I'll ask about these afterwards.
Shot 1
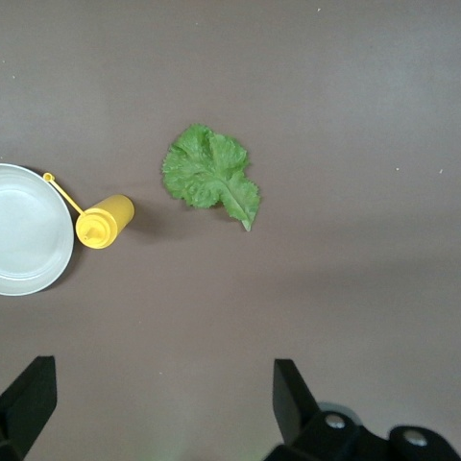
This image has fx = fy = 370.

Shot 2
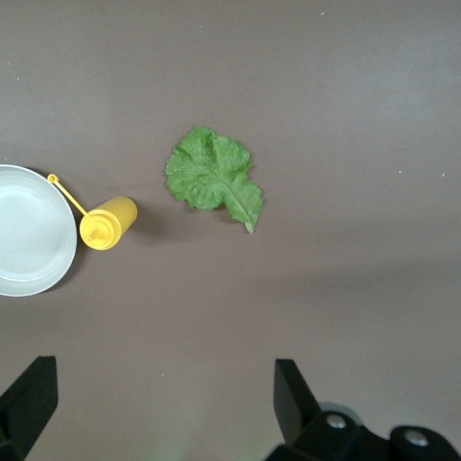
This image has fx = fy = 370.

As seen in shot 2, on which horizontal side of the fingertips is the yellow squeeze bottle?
left
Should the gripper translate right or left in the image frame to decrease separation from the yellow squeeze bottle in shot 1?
left
